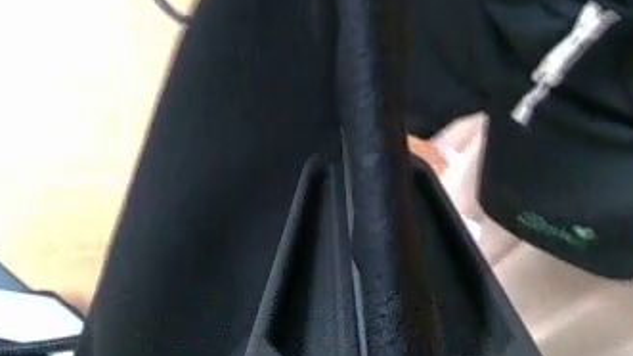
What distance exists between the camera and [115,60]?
4.694 ft

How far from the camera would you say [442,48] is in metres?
0.73

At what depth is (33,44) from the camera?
139.6cm

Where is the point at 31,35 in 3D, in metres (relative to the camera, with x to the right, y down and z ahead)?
(-0.654, -0.326, 1.407)

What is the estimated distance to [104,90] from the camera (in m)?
1.39

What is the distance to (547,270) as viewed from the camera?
1.15 metres

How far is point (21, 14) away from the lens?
1.43m

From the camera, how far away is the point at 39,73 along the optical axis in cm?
136.7

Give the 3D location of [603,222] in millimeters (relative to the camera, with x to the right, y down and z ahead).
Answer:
(320, 50, 682)

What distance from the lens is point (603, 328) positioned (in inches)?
41.05

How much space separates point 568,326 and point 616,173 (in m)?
0.57

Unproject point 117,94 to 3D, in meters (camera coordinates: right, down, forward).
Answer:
(-0.452, -0.188, 1.393)

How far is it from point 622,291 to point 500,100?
0.47m

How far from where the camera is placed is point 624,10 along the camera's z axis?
53.2 cm
